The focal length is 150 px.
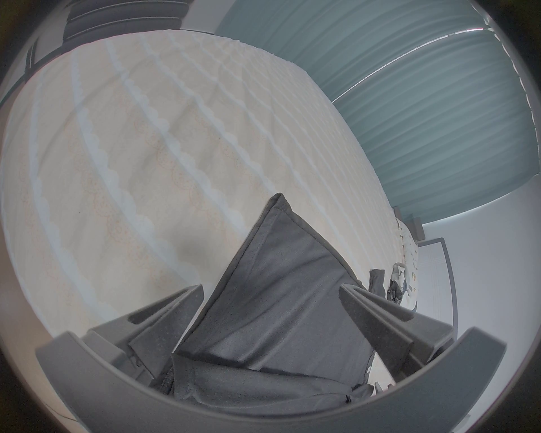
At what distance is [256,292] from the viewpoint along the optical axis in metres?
0.149

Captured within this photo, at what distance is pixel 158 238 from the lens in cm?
11.2

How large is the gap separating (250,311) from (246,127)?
0.259 m

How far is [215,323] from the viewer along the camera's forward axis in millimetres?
115

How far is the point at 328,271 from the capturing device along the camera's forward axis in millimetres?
236

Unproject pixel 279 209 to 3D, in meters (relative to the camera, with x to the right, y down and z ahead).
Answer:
(0.012, -0.011, 0.204)

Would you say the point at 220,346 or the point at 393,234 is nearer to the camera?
the point at 220,346

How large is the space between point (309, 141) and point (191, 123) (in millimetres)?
285

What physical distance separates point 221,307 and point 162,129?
0.204 m

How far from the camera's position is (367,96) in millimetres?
875

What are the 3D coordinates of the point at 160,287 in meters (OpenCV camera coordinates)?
(-0.094, 0.061, 0.101)

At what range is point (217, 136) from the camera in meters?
0.178

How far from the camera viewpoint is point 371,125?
1.010 meters

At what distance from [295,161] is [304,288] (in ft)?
0.742

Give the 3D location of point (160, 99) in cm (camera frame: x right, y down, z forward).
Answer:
(-14.6, -15.6, 13.4)

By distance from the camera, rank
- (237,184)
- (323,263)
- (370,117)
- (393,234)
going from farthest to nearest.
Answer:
(370,117) > (393,234) > (323,263) > (237,184)

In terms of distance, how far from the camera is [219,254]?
5.65 inches

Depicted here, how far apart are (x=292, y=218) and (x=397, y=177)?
1631mm

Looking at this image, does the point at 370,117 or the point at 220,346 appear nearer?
the point at 220,346

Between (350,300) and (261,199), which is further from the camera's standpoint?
(261,199)

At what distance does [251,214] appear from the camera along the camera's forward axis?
0.592 ft

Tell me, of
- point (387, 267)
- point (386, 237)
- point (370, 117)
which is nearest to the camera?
point (387, 267)

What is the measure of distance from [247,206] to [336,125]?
72.6cm
